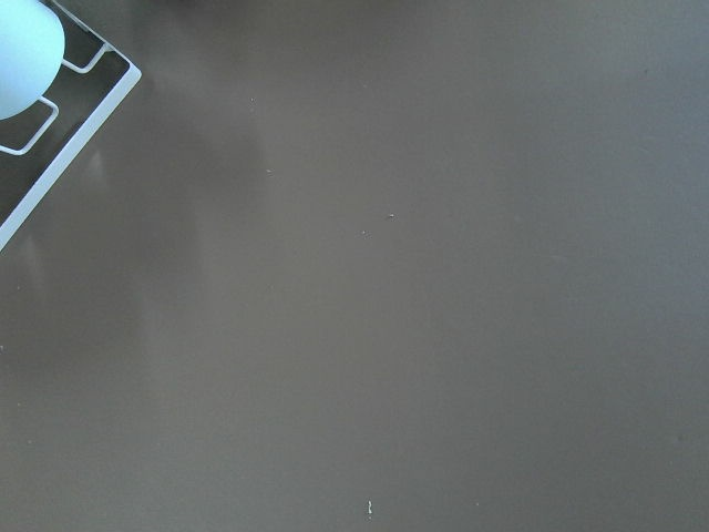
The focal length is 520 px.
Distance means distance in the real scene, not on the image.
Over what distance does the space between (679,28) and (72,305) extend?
45.5 cm

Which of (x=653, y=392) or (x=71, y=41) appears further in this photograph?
(x=71, y=41)

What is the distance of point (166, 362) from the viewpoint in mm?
349

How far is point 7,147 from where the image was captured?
34.5cm

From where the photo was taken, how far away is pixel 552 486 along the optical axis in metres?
0.328

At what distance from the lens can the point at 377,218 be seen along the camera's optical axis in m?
0.348

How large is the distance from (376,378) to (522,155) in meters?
0.178

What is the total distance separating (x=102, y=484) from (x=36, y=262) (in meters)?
0.160

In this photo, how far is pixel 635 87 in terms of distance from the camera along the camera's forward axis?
344 mm

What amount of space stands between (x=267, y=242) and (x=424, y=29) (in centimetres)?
18.3

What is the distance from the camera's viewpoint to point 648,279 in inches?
13.15

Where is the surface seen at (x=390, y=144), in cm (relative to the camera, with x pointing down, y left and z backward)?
(-8.5, -2.4, -35.2)

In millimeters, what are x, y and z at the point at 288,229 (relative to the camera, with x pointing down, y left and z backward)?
(-27, 45, -351)

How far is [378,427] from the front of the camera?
13.29 inches

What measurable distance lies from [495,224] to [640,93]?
131 mm

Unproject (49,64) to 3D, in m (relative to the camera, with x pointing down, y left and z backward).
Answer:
(-0.110, 0.165, -0.277)

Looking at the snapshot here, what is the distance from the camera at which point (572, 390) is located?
0.332 m

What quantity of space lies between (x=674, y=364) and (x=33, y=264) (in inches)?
17.14

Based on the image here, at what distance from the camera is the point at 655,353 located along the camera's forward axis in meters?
0.330
